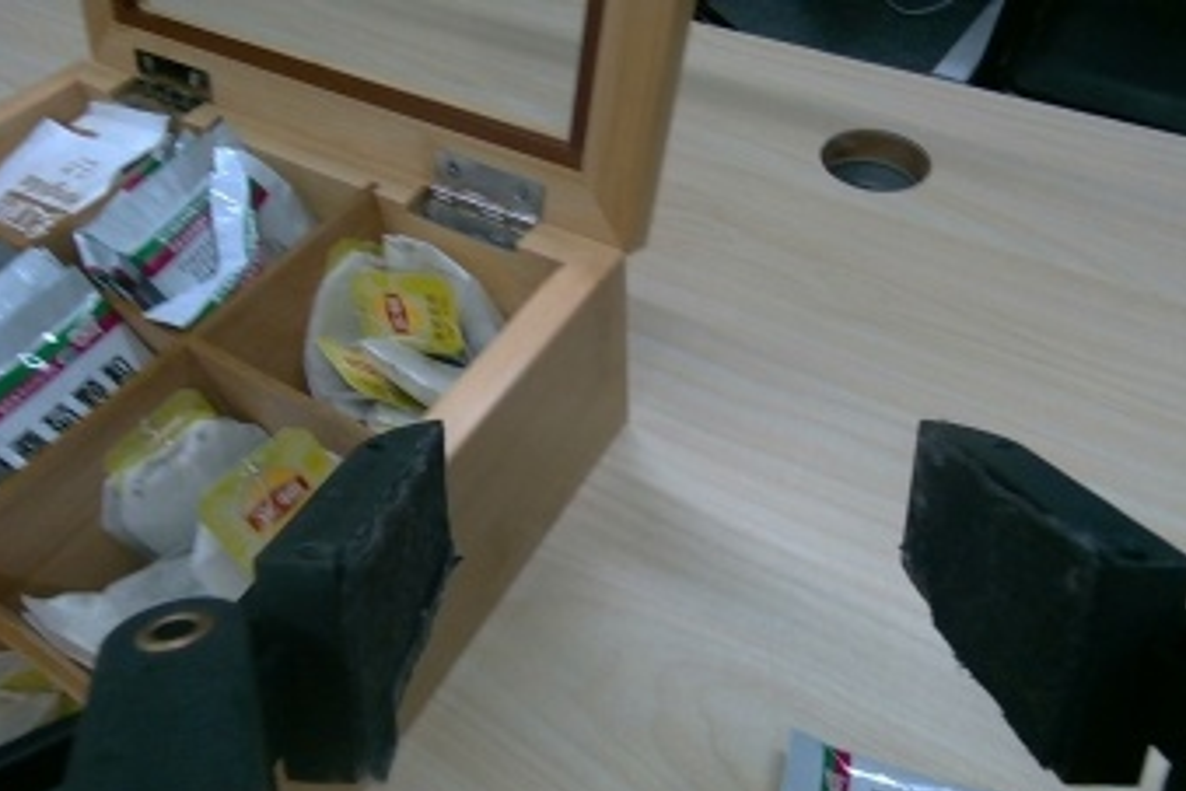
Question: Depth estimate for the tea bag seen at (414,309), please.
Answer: Roughly 223 millimeters.

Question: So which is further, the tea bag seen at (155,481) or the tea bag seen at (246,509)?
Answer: The tea bag seen at (155,481).

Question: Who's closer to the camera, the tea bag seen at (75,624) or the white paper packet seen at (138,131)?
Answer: The tea bag.

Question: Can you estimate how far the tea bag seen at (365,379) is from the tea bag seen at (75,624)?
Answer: Roughly 87 millimeters.

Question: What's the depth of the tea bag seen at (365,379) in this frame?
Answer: Roughly 209 millimeters.

